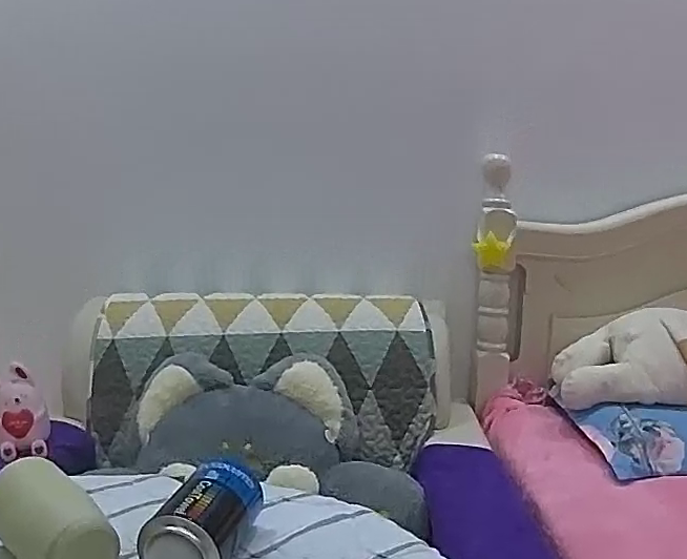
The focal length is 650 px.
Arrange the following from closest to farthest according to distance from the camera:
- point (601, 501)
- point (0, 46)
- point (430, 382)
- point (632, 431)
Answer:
point (601, 501), point (632, 431), point (430, 382), point (0, 46)

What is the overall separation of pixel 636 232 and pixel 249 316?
84.2 cm

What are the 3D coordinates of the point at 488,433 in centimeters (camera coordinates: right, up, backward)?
(29.0, -29.0, -122.7)

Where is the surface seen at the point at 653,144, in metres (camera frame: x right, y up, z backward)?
(0.701, 0.333, -1.333)

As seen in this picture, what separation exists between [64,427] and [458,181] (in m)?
0.923

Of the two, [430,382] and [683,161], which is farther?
[683,161]

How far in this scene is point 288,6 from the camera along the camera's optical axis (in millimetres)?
1283

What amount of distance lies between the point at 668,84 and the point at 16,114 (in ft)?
4.784

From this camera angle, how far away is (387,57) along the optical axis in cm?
130.1

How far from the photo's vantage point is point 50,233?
52.89 inches

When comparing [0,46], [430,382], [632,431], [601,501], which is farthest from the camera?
[0,46]

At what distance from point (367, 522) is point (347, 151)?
930 millimetres

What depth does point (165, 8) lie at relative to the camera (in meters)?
1.278

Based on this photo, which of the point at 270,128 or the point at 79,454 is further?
the point at 270,128

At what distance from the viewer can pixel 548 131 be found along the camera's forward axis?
1326 millimetres

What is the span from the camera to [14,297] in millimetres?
1362

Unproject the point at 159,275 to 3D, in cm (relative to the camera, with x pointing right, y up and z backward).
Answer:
(-39.2, 1.4, -135.9)

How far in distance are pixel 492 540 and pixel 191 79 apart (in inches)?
41.42

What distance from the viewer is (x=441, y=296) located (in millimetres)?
1371

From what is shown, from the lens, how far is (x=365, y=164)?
4.374 ft

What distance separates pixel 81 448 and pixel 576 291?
3.435 ft

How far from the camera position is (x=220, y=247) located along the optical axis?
1354 millimetres
